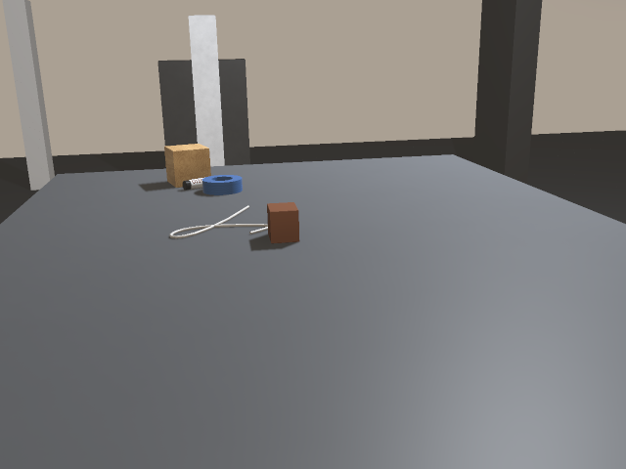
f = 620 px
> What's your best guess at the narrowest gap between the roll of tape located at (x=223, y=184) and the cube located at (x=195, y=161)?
~2.8 cm
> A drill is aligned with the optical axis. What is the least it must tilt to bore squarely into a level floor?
~73°
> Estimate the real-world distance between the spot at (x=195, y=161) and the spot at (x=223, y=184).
~9.2 cm
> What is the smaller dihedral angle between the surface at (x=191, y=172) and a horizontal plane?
~90°
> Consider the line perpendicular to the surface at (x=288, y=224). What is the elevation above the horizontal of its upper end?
~0°
